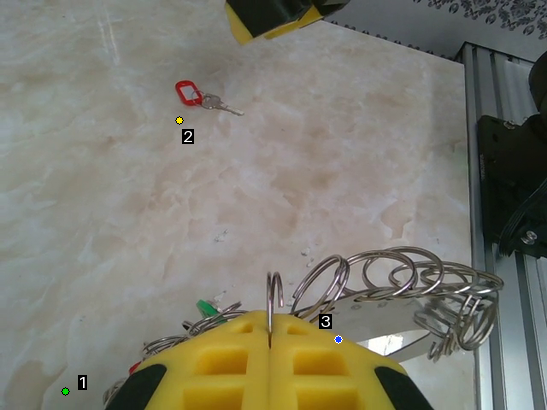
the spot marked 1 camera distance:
20.4 centimeters
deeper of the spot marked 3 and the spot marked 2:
the spot marked 2
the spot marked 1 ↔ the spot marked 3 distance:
20.8 centimeters
